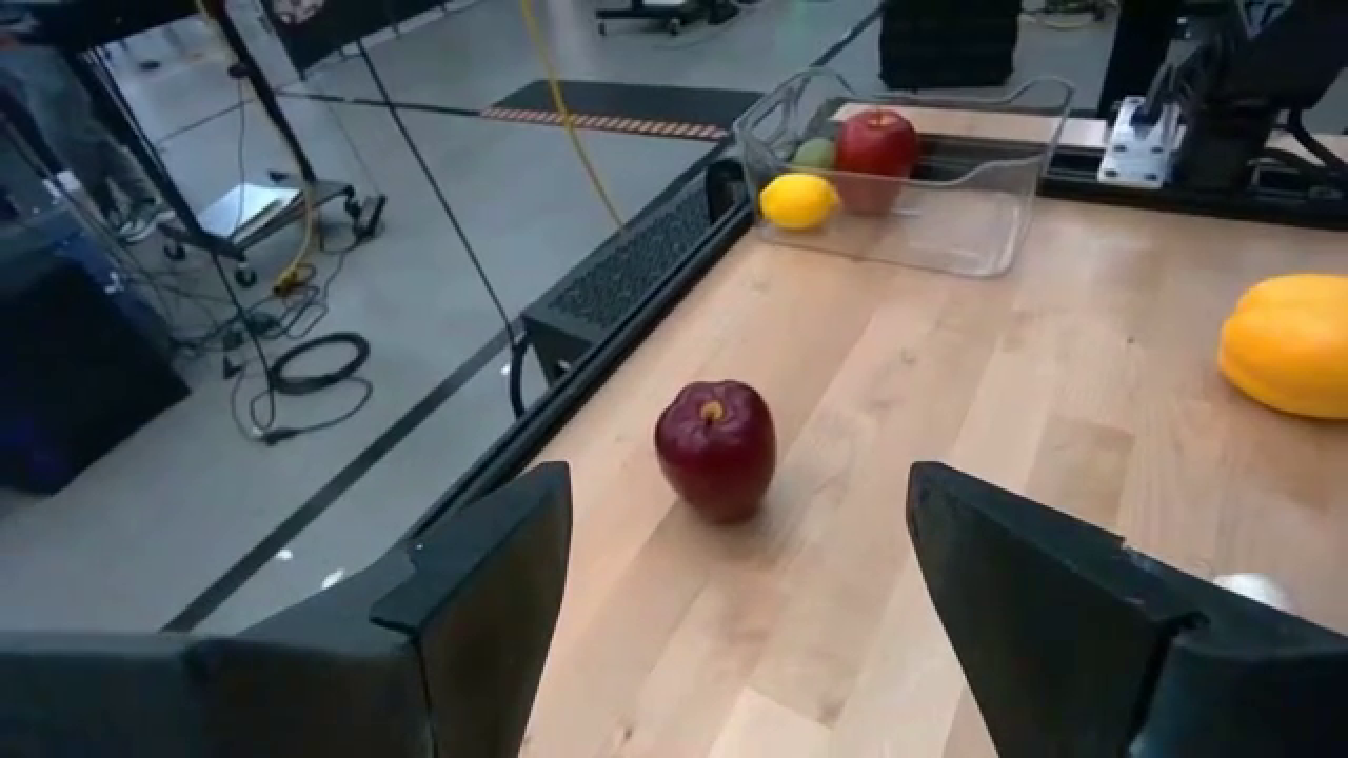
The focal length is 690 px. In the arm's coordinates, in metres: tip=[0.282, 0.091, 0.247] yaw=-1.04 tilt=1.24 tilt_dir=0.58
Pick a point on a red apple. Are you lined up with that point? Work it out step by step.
Red apple: pixel (717, 447)
Where the gripper would land, going straight down: below the image
Error right in the image ≈ -0.014 m
Error up in the image ≈ 0.193 m
Image right, in the arm's axes = (cos(yaw), sin(yaw)) = (cos(-1.04), sin(-1.04)) = (0.506, -0.862)
Image up, in the arm's axes = (-sin(yaw), cos(yaw)) = (0.862, 0.506)
Move = error right * image right + error up * image up = -0.014 * (0.506, -0.862) + 0.193 * (0.862, 0.506) = (0.159, 0.110) m
Goal = tip + move = (0.282, 0.091) + (0.159, 0.110) = (0.441, 0.201) m
Length of the move = sqrt(0.159^2 + 0.110^2) = 0.193 m
Lined up (within 0.02 m)? 0.193 >= 0.02, so no
